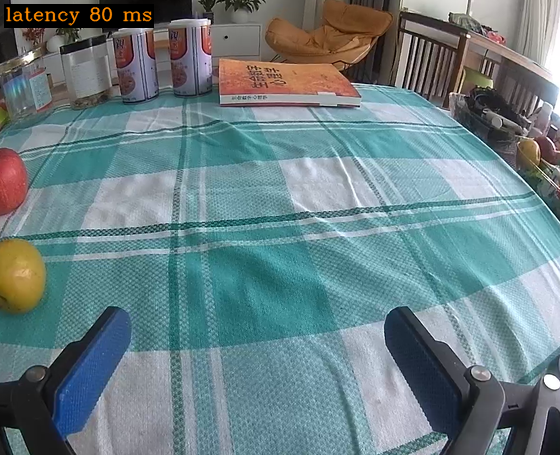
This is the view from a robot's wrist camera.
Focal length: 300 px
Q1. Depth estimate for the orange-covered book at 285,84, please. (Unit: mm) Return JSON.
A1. {"estimate_mm": 396}

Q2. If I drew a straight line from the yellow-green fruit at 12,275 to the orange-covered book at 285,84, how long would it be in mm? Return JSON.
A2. {"estimate_mm": 397}

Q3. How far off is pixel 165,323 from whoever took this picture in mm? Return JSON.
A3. {"estimate_mm": 156}

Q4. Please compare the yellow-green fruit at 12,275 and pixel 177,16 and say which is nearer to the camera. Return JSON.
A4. {"estimate": "yellow-green fruit at 12,275"}

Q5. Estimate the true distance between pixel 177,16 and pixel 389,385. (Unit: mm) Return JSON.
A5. {"estimate_mm": 2911}

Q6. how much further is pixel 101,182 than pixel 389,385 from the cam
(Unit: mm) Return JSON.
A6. {"estimate_mm": 107}

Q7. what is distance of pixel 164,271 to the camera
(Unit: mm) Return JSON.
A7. {"estimate_mm": 179}

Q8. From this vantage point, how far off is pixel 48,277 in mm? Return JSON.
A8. {"estimate_mm": 164}

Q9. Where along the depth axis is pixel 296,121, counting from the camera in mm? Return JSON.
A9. {"estimate_mm": 359}

